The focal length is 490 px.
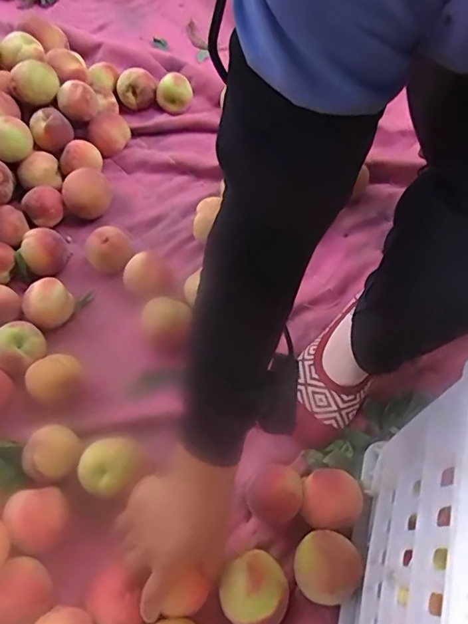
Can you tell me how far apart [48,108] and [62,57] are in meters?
0.092

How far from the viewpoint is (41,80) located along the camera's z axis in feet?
2.398

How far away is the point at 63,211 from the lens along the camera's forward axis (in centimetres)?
71.0

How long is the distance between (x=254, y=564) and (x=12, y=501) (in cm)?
25.6

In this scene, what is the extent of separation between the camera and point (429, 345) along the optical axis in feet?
1.232

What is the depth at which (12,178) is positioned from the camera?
68.1 cm

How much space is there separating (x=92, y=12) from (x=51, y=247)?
1.892 ft

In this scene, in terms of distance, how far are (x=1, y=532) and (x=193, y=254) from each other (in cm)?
42.0

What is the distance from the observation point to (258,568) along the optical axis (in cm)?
47.2

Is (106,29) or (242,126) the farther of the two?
(106,29)

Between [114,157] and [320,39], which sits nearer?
[320,39]

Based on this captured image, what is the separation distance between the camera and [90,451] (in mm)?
543

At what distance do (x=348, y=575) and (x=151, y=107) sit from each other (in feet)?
2.442

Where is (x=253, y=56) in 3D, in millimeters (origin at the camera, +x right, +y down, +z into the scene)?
(9, -124, 235)

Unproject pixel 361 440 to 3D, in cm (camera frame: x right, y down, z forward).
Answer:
(15.1, 15.2, 57.8)

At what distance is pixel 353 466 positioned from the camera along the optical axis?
0.574 meters

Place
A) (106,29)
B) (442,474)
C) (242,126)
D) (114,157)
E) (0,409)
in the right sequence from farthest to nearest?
(106,29), (114,157), (0,409), (442,474), (242,126)

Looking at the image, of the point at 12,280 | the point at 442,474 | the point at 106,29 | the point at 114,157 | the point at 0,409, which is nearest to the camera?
the point at 442,474

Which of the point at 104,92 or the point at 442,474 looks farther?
the point at 104,92

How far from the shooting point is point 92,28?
0.920m

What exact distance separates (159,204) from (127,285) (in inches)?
6.65

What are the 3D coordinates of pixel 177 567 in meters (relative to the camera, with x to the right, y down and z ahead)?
(-0.051, 0.232, 0.442)

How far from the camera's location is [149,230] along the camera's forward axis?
2.368 feet
